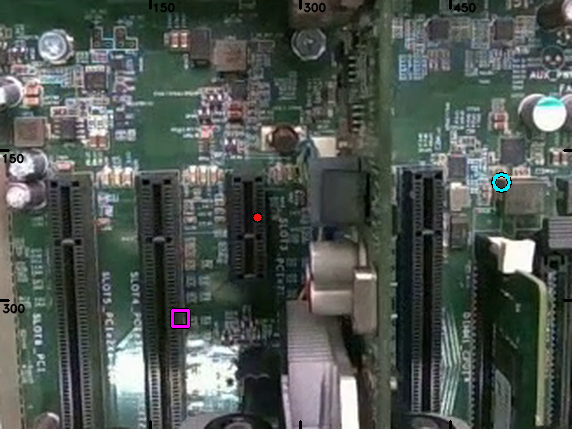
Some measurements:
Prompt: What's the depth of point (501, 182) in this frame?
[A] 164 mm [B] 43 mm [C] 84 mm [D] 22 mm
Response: A

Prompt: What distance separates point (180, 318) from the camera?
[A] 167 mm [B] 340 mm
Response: A

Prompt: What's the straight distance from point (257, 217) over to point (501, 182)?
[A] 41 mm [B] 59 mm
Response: B

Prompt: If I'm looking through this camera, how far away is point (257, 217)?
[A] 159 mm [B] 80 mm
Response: A

